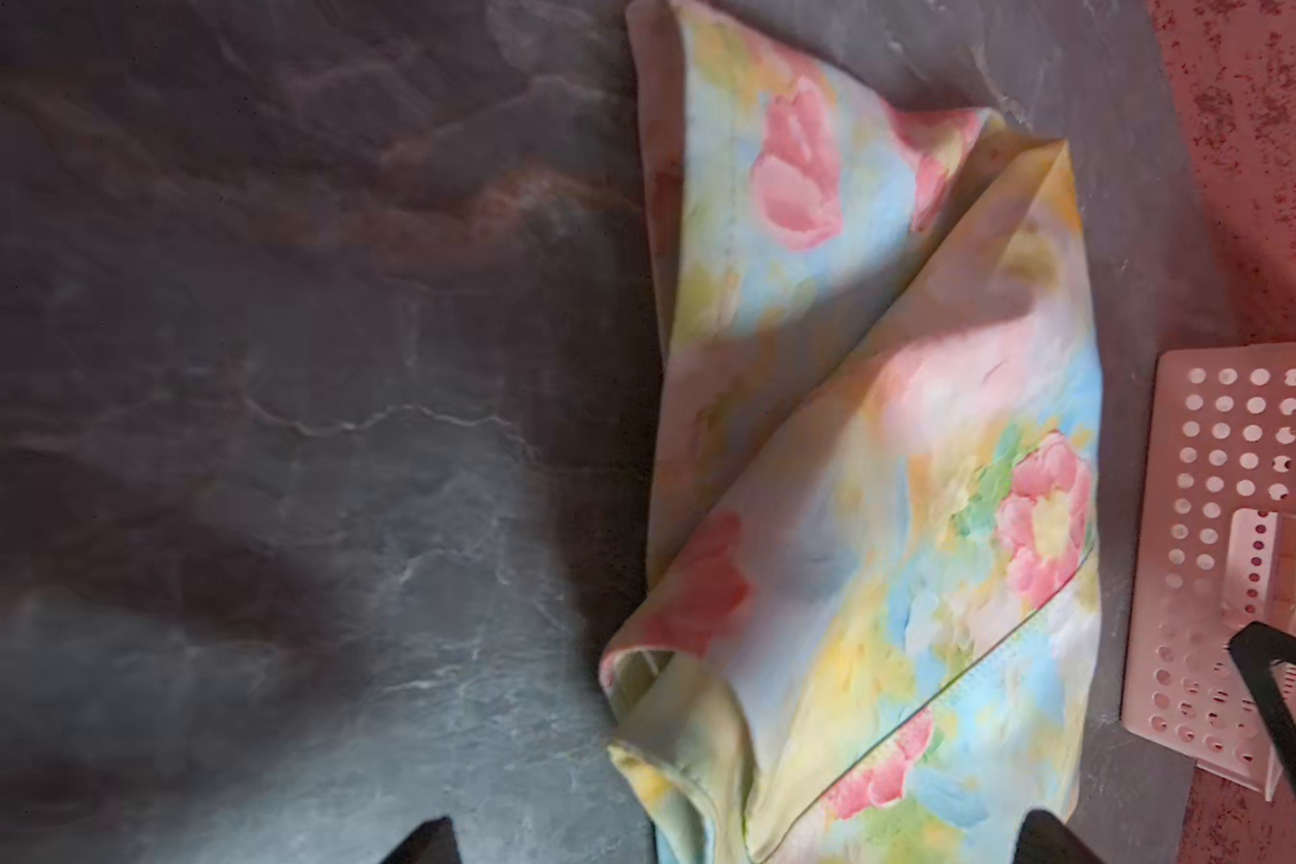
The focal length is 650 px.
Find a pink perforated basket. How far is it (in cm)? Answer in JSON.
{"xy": [1255, 429], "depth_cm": 37.1}
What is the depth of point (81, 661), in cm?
8.6
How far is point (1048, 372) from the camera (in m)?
0.18
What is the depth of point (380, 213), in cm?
10.5
